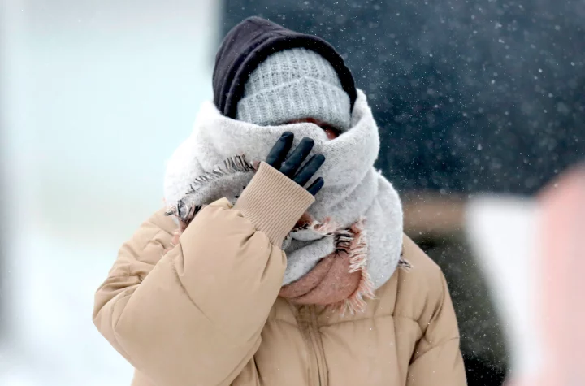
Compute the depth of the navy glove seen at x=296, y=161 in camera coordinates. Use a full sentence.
The navy glove seen at x=296, y=161 appears at a camera distance of 1.35 m.
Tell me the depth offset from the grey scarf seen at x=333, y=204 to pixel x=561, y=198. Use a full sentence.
Along the optical axis, pixel x=561, y=198 is offset behind the grey scarf seen at x=333, y=204 by 0.41 m.
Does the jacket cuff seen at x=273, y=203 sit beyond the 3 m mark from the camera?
No
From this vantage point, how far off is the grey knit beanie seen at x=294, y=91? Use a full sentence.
The range from the camera to the grey knit beanie seen at x=294, y=91 is 1.43 m.
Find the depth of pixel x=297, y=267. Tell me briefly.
The depth of pixel x=297, y=267 is 1.43 m.
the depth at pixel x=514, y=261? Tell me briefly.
The camera depth at pixel x=514, y=261 is 1.92 m.
